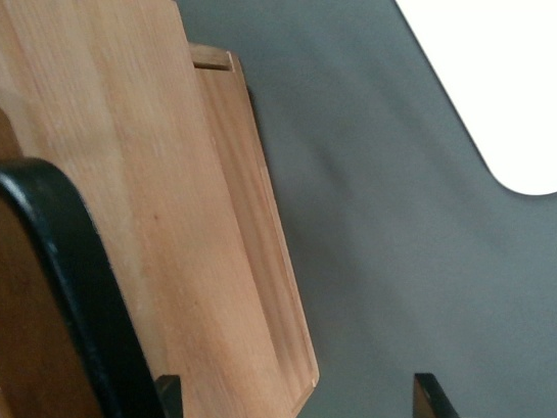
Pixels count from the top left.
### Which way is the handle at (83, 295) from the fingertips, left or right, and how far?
42 mm to the left

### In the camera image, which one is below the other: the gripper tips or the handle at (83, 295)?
the gripper tips

